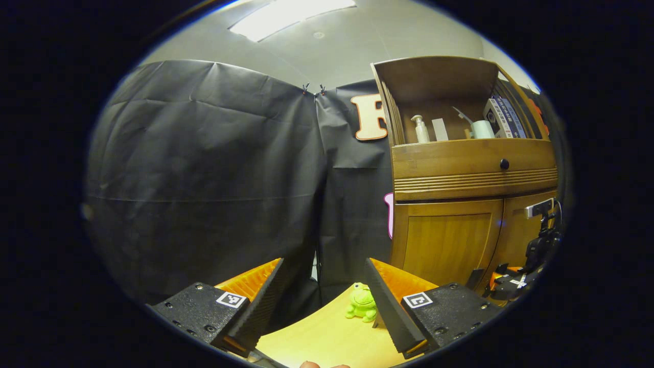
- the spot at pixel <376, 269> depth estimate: 12 centimeters
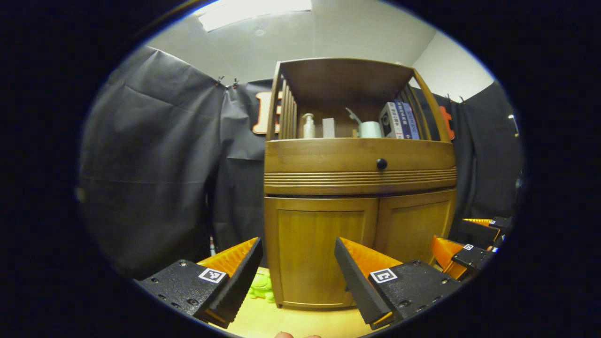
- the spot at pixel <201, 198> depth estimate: 58 centimeters
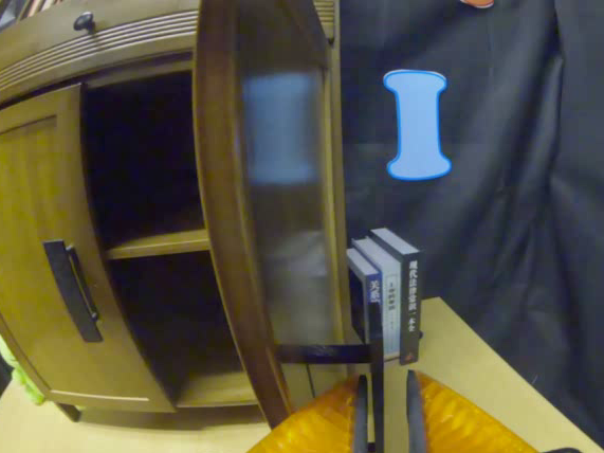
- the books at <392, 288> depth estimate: 54 centimeters
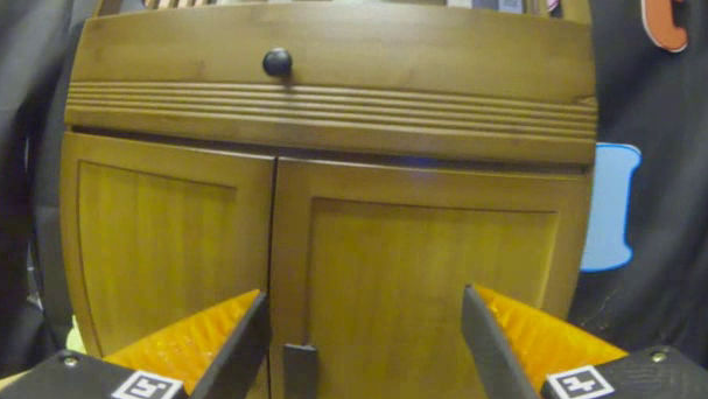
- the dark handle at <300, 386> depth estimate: 36 centimeters
